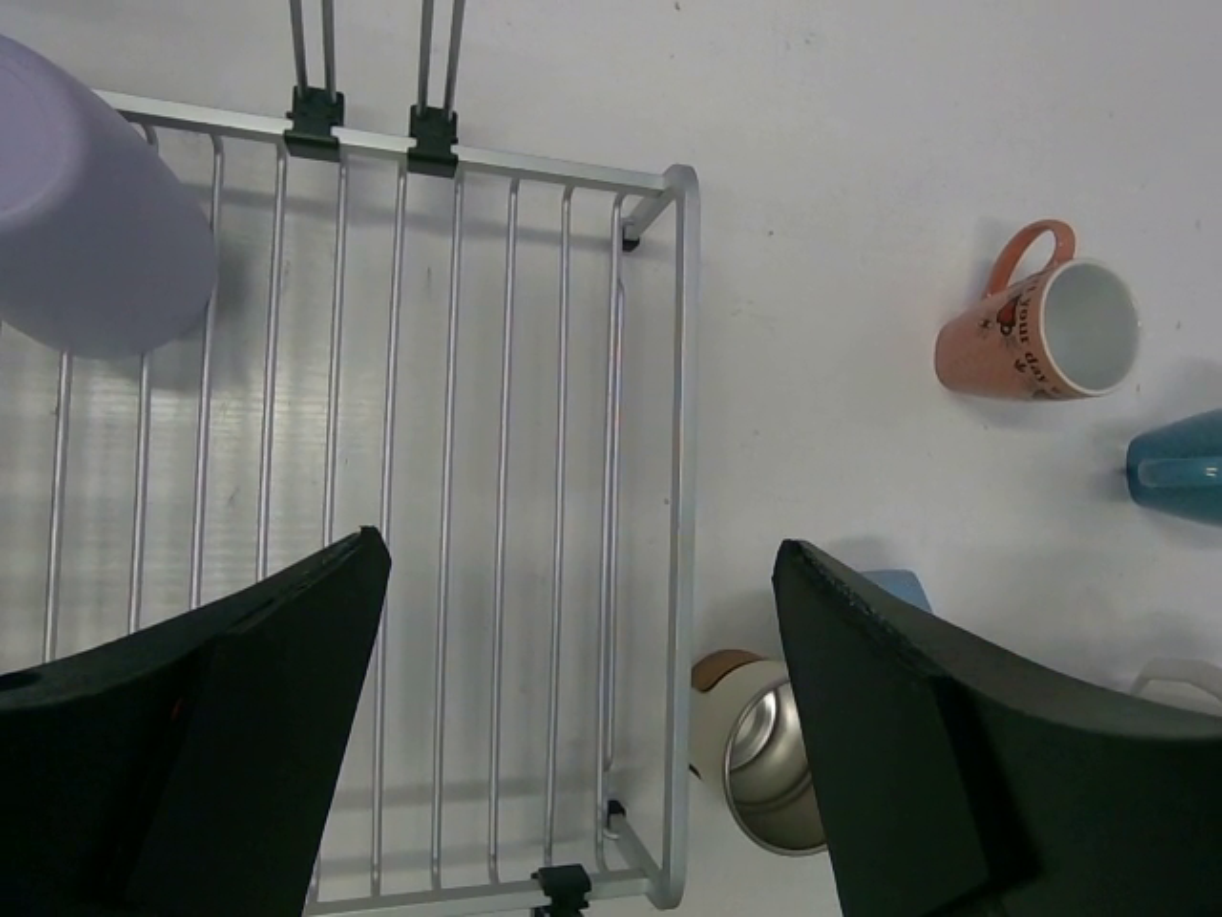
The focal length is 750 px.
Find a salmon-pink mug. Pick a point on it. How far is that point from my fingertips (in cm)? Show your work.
Where the fingertips would meet: at (578, 552), depth: about 14.9 cm
Salmon-pink mug: at (1079, 316), depth: about 39.6 cm
Forward = object depth - fingertip depth = 39.6 - 14.9 = 24.7 cm
Right of the fingertips: about 25.8 cm
Down from the fingertips: about -9.6 cm
Straight-line distance = sqrt(forward^2 + right^2 + down^2) = sqrt(24.7^2 + 25.8^2 + (-9.6)^2) = 37.0 cm
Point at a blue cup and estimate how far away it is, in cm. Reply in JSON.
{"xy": [1173, 469], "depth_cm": 41.3}
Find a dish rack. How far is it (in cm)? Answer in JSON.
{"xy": [520, 467], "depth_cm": 37.0}
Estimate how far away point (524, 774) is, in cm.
36.3
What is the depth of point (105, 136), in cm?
19.9
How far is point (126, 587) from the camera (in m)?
0.317
